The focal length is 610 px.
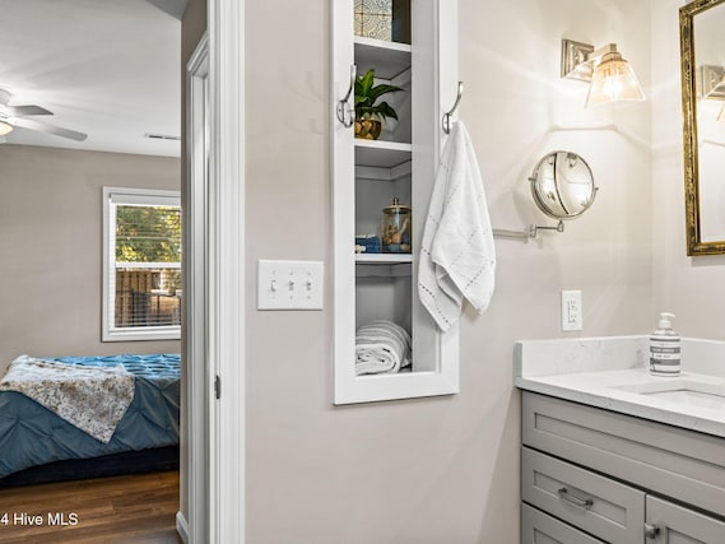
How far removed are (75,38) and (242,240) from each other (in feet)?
8.12

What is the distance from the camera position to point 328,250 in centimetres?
159

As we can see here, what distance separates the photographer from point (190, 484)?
258 cm

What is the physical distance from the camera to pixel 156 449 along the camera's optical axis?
395 centimetres

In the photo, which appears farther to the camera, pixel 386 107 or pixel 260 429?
pixel 386 107

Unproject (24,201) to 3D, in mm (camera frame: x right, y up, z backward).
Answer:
(-3119, 647, -5630)

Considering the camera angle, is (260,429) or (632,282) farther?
(632,282)

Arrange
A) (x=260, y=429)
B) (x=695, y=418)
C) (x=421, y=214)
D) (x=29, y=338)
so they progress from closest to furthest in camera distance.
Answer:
(x=695, y=418) < (x=260, y=429) < (x=421, y=214) < (x=29, y=338)

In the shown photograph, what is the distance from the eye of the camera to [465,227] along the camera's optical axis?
1.67 meters

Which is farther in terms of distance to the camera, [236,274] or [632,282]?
[632,282]

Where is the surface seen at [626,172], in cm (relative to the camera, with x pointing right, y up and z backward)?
(91, 34, -207)

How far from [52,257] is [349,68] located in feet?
16.4

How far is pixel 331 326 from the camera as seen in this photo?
1.58 meters

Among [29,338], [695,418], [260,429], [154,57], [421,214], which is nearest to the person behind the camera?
[695,418]

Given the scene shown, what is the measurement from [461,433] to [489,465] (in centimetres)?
14

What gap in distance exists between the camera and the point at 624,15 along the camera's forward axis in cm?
208

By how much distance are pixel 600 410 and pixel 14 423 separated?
3440 millimetres

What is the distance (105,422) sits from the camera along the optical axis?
380 cm

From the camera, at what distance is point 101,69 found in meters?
3.74

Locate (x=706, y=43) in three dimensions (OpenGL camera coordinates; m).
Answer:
(1.08, 0.72, -1.89)

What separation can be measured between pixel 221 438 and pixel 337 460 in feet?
1.03

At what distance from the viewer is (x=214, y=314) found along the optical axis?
1472 millimetres

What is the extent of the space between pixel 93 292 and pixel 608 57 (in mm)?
5278
